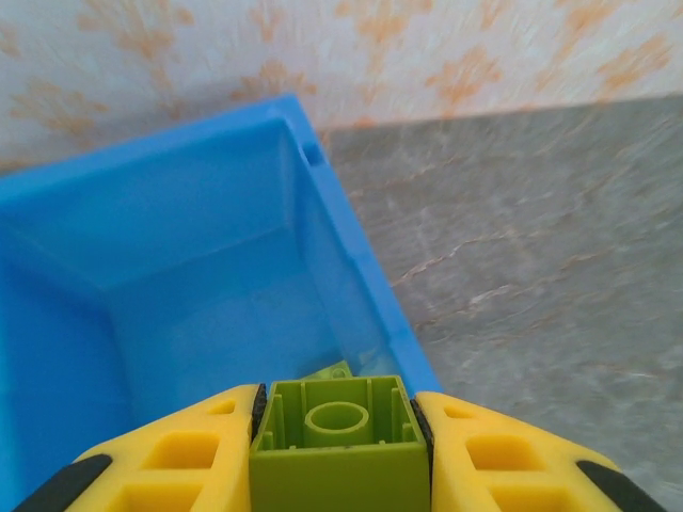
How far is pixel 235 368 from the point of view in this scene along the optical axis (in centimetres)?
25.6

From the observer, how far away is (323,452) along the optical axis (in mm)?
64

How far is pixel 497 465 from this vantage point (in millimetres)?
67

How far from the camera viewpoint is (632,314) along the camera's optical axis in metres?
0.292

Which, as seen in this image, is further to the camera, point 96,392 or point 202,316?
point 202,316

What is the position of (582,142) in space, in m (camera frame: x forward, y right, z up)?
(0.346, 0.205, 0.095)

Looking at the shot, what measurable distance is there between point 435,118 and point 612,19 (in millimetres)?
133

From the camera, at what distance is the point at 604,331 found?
0.286 meters

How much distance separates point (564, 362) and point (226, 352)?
0.720ft

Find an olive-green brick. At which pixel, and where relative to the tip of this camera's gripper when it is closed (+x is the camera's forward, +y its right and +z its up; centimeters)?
[338,459], offset (-3.0, -0.1, 0.4)

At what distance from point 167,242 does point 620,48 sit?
35.5 cm

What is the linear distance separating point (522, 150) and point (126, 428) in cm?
33.9

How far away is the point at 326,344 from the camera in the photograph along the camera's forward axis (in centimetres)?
26.5

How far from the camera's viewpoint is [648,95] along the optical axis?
0.370 metres

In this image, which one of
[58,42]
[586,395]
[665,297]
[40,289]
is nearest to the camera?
[40,289]

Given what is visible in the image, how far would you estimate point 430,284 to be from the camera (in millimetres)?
290

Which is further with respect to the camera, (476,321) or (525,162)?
(525,162)

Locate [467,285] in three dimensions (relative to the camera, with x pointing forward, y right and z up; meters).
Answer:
(0.291, 0.091, -0.020)
